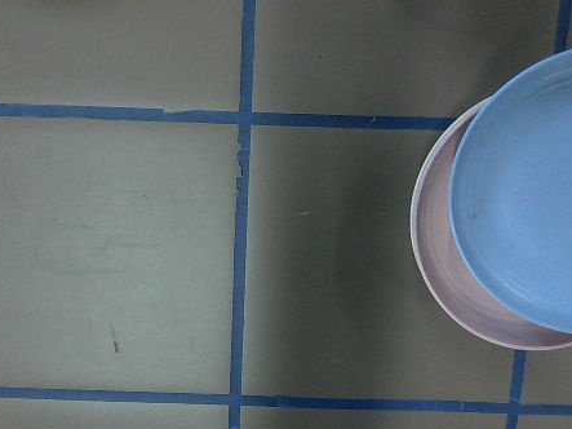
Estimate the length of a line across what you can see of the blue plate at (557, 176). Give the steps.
Actual span ≈ 20.3 cm
Edges: (555, 56), (555, 328)
Span in pixels = 328 − 56 = 272 px
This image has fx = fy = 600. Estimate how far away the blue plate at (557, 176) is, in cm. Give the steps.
Depth = focal length × actual span / span in pixels = 600 × 20.3 / 272 = 44.8 cm
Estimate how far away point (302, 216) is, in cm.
49.3
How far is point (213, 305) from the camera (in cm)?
50.8
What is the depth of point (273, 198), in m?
0.490
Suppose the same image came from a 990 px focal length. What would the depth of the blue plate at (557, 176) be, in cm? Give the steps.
Depth = focal length × actual span / span in pixels = 990 × 20.3 / 272 = 73.9 cm
